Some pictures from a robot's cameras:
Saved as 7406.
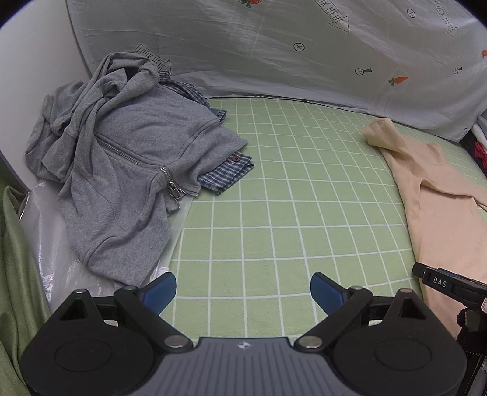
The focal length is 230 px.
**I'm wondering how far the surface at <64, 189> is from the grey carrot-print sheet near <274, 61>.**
57.2 centimetres

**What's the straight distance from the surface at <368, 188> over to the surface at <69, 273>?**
48.6 centimetres

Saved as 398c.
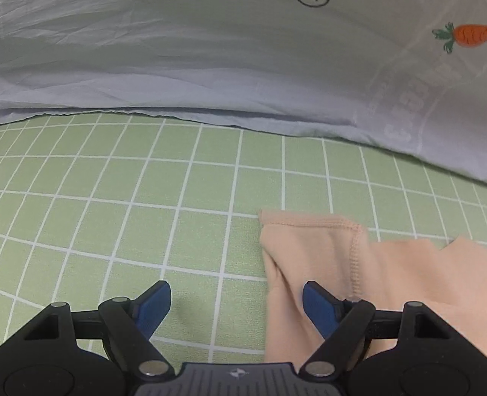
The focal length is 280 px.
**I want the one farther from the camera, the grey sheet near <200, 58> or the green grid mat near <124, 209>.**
the grey sheet

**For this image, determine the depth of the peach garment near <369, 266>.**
16.3 centimetres

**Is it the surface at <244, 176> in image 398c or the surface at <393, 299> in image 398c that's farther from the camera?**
the surface at <244, 176> in image 398c

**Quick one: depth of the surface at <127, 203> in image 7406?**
29.9 centimetres

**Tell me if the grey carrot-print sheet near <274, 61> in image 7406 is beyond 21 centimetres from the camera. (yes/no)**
yes

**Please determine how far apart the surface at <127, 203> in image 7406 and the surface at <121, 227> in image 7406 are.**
4.5 centimetres

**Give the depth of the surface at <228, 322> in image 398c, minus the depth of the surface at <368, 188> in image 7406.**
-19.7 centimetres

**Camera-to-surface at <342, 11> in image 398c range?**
17.3 centimetres

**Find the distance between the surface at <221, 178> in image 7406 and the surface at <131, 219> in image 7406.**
14.7 centimetres

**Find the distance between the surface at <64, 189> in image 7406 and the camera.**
29.0 centimetres

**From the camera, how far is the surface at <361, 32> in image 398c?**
18.6 centimetres

